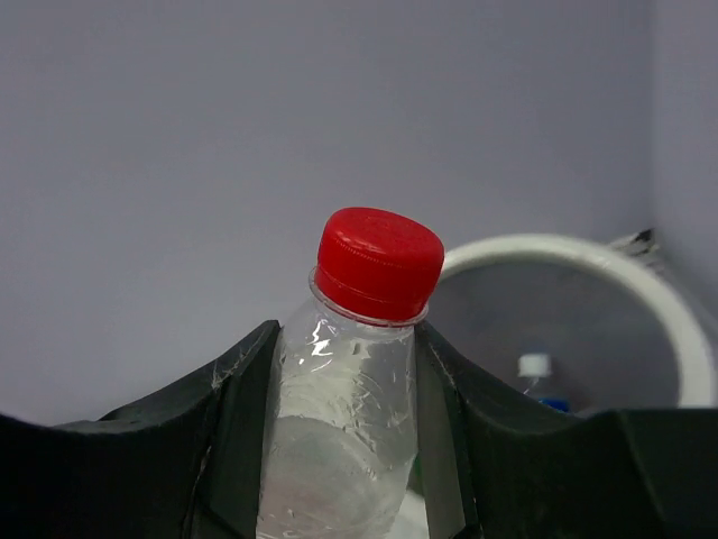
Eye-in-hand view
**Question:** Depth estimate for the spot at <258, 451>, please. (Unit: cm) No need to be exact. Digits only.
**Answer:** 11

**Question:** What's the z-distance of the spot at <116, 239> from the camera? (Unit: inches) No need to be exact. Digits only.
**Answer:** 24

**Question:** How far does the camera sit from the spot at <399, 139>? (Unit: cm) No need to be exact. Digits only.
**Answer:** 56

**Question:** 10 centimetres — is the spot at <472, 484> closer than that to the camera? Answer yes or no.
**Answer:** yes

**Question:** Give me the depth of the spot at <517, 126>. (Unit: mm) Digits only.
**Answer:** 564

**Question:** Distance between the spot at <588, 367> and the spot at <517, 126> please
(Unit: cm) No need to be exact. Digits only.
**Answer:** 31

